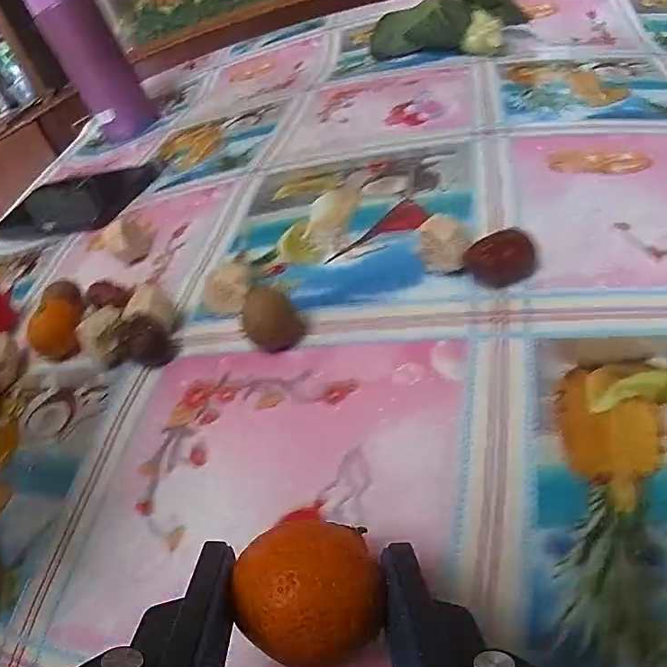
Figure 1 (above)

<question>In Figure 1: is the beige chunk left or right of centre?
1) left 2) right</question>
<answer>2</answer>
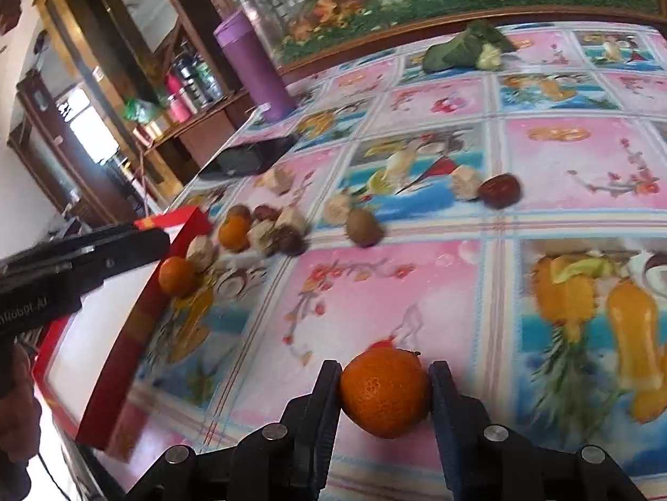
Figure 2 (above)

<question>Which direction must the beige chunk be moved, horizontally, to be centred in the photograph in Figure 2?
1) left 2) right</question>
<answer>1</answer>
